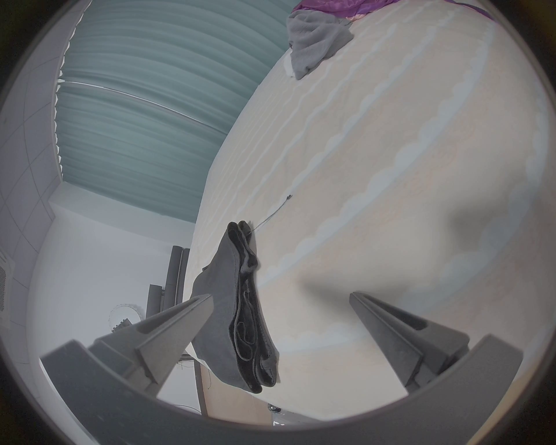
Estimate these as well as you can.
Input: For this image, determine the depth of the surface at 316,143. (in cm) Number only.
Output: 16.3
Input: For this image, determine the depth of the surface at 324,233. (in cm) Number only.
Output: 12.4
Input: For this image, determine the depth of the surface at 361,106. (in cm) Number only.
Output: 12.0
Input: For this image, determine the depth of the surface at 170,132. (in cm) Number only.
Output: 122.3
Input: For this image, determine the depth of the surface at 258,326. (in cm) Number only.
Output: 15.1
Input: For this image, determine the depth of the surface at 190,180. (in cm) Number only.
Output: 173.4
